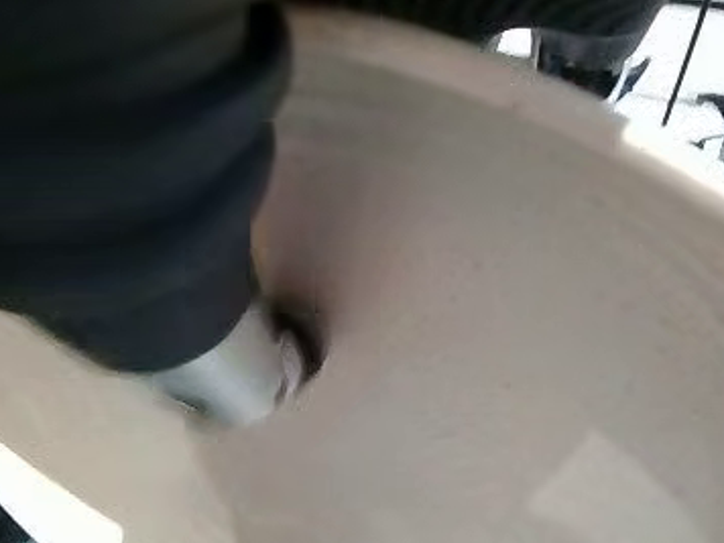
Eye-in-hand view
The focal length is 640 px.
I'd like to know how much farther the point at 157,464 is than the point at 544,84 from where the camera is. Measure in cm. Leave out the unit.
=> 11.2
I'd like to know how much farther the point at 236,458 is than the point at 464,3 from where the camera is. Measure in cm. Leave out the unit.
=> 9.7
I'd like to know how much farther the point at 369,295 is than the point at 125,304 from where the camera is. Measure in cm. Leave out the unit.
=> 4.3
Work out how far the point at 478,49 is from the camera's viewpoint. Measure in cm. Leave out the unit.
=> 7.2
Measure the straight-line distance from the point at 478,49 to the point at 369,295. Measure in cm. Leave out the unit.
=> 5.3
